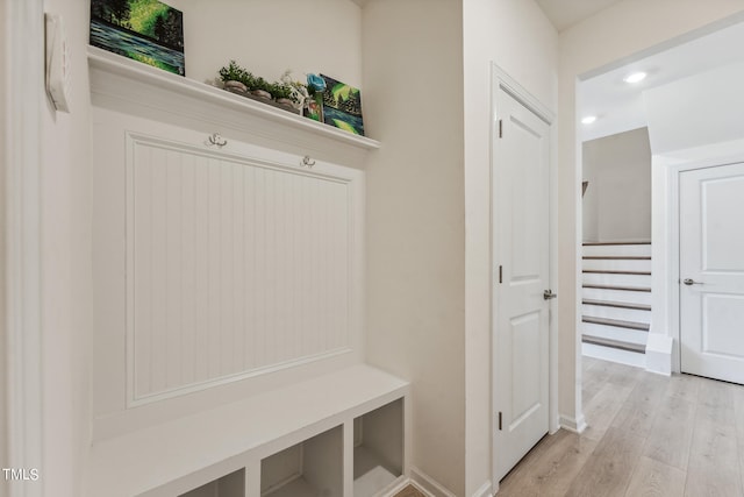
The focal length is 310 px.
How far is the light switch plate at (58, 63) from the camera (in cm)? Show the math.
Opposite edges: (53, 13), (58, 111)
True size ≈ 15.6 cm
Apparent size = √((58 - 53)² + (111 - 13)²) = 98 px
Depth = focal length · true size / apparent size = 310 · 15.6 / 98 = 49.3 cm
